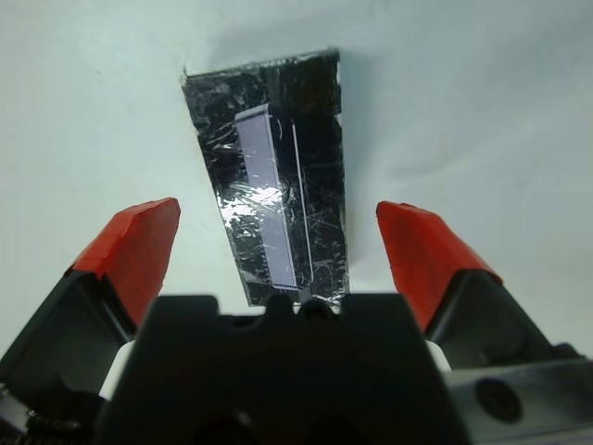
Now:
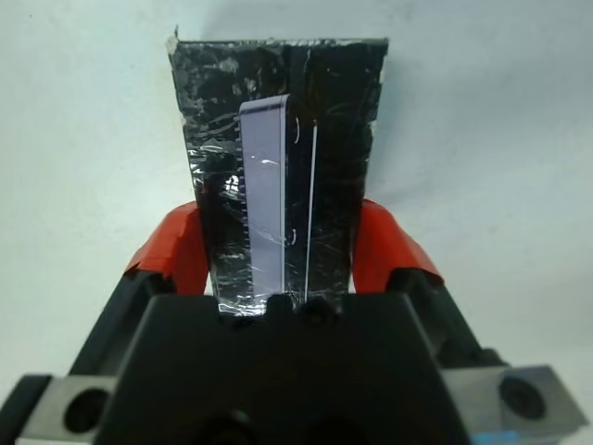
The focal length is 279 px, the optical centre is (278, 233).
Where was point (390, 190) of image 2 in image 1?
[407, 158]
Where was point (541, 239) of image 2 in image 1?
[582, 184]
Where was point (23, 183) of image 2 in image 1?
[111, 199]
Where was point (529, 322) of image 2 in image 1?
[588, 275]
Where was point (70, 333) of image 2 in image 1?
hidden
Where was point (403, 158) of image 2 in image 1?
[414, 125]
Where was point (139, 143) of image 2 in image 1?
[188, 154]
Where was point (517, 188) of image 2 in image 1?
[541, 135]
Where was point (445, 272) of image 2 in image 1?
[481, 230]
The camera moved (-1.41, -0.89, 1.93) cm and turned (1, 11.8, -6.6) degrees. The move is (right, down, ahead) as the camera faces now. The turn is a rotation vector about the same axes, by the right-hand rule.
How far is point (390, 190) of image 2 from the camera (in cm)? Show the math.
In image 1: (407, 158)
Lens distortion: small
With the camera's turn undone = (407, 158) rotated by (-1, -11.8, 6.6) degrees = (349, 179)
Parallax in x = 349 − 390 = -41 px
Pixels from centre = 349 − 278 = 71 px
Depth = (focal length × move right − pixels from centre × move ahead) / parallax = (279 × (-1.41) − 71 × 1.93) / (-41) = (-393.39 − 137.03) / (-41) = -530.42 / (-41) = 12.9 cm
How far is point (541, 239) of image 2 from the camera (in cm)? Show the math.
In image 1: (582, 184)
Lens distortion: too large to triangulate
Depth ≈ 13.9 cm
